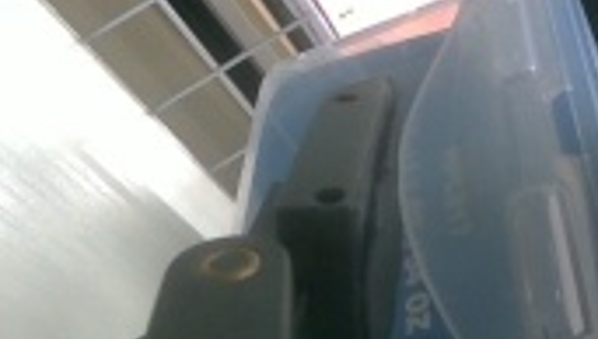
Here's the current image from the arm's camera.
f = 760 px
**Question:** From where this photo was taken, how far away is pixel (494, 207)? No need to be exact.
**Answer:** 0.10 m.

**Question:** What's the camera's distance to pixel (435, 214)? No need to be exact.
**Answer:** 0.11 m.

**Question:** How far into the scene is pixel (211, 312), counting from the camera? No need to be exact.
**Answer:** 0.07 m.

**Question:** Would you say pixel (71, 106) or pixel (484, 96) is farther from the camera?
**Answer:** Pixel (71, 106).

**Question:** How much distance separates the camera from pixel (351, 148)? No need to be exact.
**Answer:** 0.09 m.

